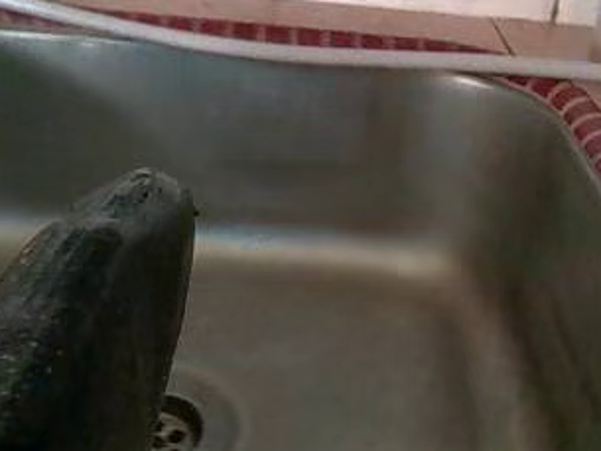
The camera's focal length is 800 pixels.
I'd like to know the distance between the surface at (318, 223) and the surface at (215, 75).

Roughly 4.6 in

Estimate depth: the surface at (523, 85).

Roughly 17.4 in

Give the depth of the surface at (385, 46) relative to the camera.

Roughly 18.3 in

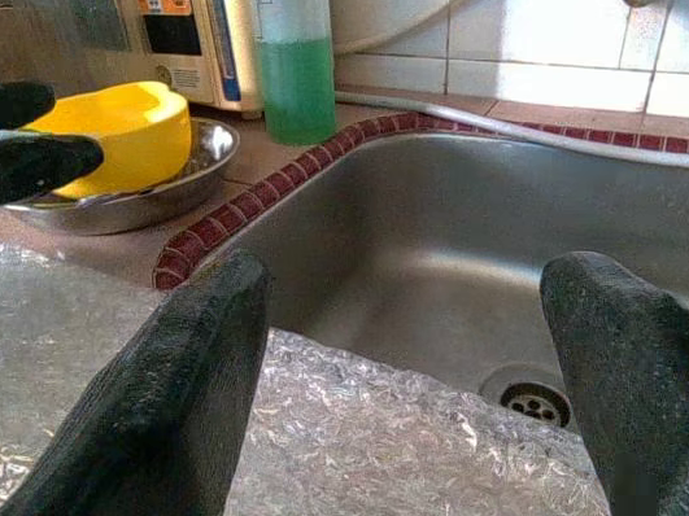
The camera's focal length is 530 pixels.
I'd like to know the distance between the surface at (431, 289) and the surface at (540, 182).

Roughly 5.6 in

Estimate depth: the surface at (540, 182).

Roughly 17.6 in

Give the depth of the surface at (431, 289) relative to the camera.

Roughly 19.8 in

